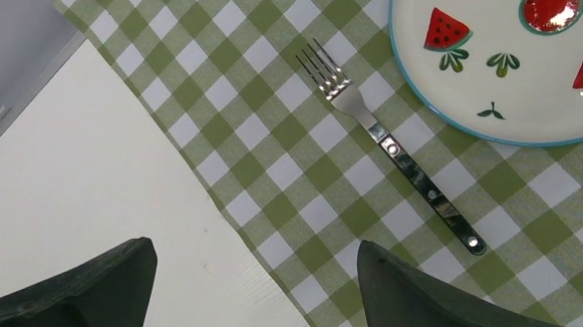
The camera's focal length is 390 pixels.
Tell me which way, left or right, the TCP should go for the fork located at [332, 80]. Right, I think.
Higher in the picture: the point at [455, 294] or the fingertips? In the picture, the fingertips appear higher than the point at [455, 294].
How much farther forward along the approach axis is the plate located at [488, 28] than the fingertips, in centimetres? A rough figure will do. About 21 centimetres along the axis.
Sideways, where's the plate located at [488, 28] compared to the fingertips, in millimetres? For the plate located at [488, 28]: 169 millimetres right.
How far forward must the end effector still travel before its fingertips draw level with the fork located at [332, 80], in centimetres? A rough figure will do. 21 centimetres along the approach axis.
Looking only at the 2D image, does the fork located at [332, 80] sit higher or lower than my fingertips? The fork located at [332, 80] is higher in the 2D image.
